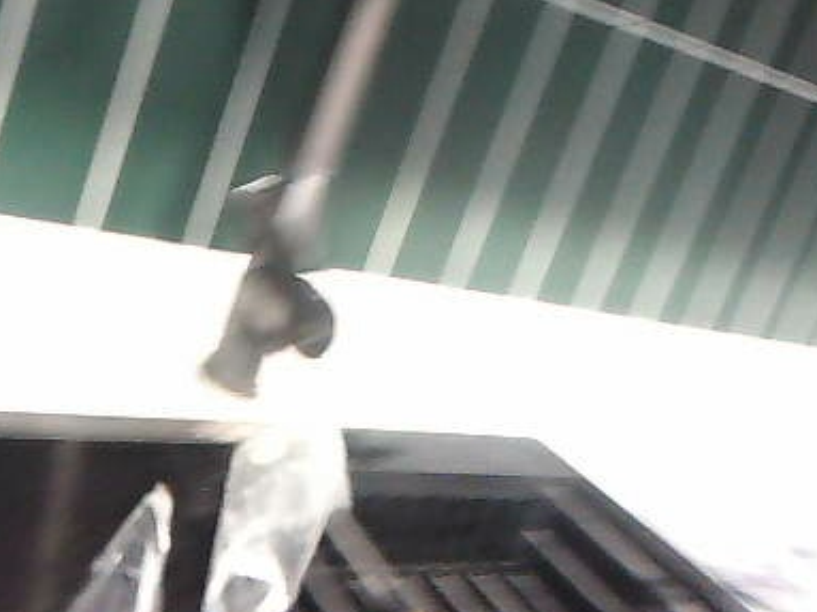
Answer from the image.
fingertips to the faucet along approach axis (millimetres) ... 353
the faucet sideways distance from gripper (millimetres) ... right by 5
